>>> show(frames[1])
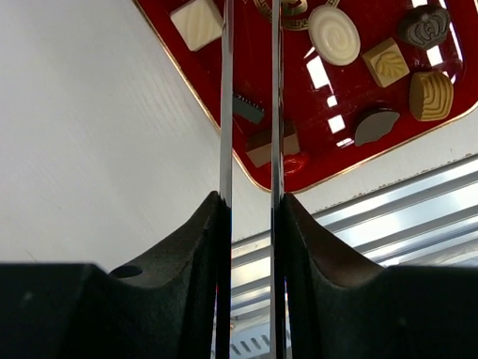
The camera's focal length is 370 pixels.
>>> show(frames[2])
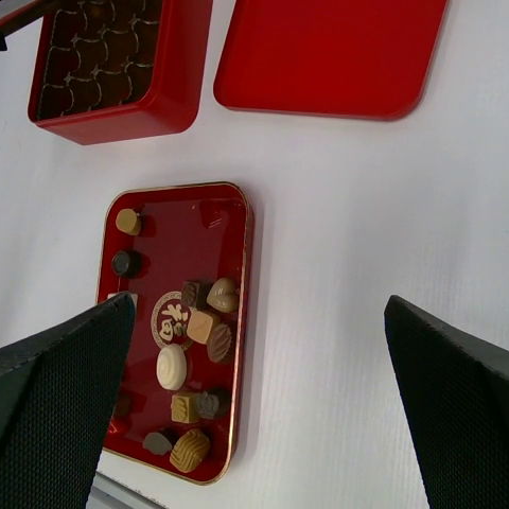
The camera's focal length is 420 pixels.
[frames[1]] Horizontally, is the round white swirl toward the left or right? Right.
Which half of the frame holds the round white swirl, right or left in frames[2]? Left.
